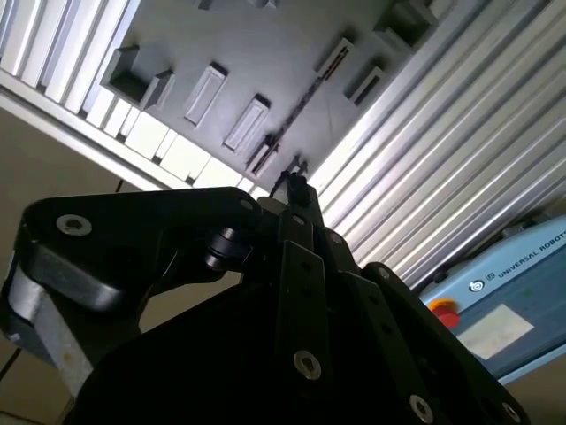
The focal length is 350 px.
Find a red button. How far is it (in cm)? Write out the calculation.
Pixel: (445, 312)
Edge pixels: (438, 306), (457, 324)
Apparent size = sqrt((457 - 438)^2 + (324 - 306)^2) = 26 px
True size ≈ 2.8 cm
Distance = focal length * true size / apparent size = 350 * 2.8 / 26 = 37.7 cm
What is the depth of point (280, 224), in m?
0.113
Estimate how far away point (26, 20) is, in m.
0.297
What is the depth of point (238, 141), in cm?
33.4
